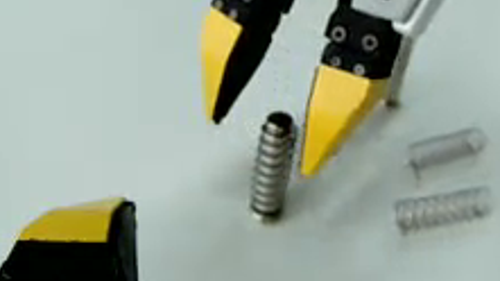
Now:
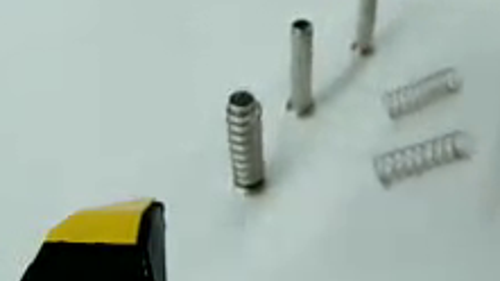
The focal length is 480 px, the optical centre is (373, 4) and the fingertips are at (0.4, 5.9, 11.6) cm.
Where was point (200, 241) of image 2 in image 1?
[210, 259]
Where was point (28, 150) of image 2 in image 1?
[31, 140]
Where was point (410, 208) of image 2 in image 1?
[428, 256]
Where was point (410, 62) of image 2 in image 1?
[433, 120]
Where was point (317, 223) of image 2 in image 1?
[335, 258]
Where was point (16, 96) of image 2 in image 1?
[26, 84]
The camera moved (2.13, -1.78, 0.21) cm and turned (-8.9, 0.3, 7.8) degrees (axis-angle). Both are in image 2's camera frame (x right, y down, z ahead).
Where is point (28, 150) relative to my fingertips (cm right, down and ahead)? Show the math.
Match in image 1: (31, 140)
Lens distortion: significant, but it mostly cancels in the depth
Without the rotation = (31, 140) rotated by (8.9, -0.3, -7.8) degrees = (56, 106)
Disparity in y = 106 - 150 = -44 px
Pixels from centre = 106 - 4 = 102 px
Depth = (focal length * move down - pixels from centre * move ahead) / disparity = (480 * (-1.78) - 102 * 0.21) / (-44) = (-854.4 - 21.42) / (-44) = -875.82 / (-44) = 19.9 cm
Right of the camera ~ -18.5 cm
Down from the camera ~ 7.9 cm
From the fingertips = (right, down, depth) - fingertips = (-18.5, 7.9, 19.9) - (0.4, 5.9, 11.6) = (-18.9, 2.0, 8.3) cm
If I closed now, would that point be between the fingertips? no
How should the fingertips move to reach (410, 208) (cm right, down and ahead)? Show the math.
Match in image 1: (428, 256)
Lens distortion: too large to triangulate
Depth ~ 22.1 cm
Right of the camera ~ 1.8 cm
Down from the camera ~ 10.1 cm
From the fingertips = (right, down, depth) - fingertips = (1.8, 10.1, 22.1) - (0.4, 5.9, 11.6) = (1.4, 4.2, 10.5) cm
If I closed now, would that point be between the fingertips? no
